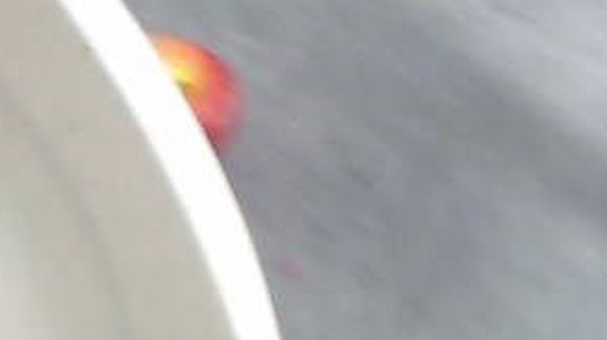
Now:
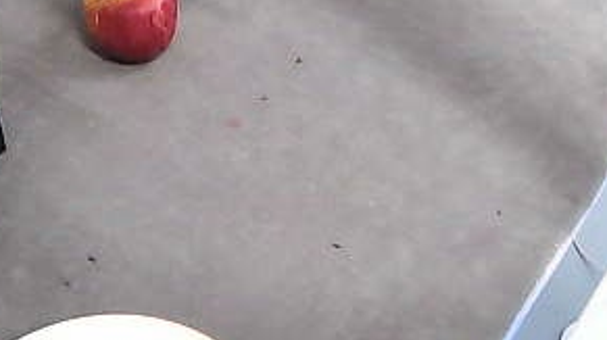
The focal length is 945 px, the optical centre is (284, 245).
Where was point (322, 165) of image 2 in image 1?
[402, 338]
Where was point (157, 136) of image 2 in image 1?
hidden
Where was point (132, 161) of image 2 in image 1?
hidden
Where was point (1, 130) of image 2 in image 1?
out of view
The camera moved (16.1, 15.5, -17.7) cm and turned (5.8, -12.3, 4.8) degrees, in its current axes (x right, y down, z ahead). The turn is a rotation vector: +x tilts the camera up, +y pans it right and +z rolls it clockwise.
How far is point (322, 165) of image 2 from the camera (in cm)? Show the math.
In image 1: (402, 338)
Lens distortion: small
Without the rotation = (402, 338) rotated by (-5.8, 12.3, -4.8) degrees = (633, 424)
Disparity in x = 633 − 322 = 311 px
Pixels from centre = 633 − 284 = 349 px
Depth = (focal length × move right − pixels from centre × move ahead) / disparity = (945 × 16.1 − 349 × (-17.7)) / 311 = (15214.5 − (-6177.3)) / 311 = 21391.8 / 311 = 68.8 cm
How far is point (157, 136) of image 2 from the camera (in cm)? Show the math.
In image 1: hidden, so can't triangulate
Estimated depth ≈ 69.2 cm
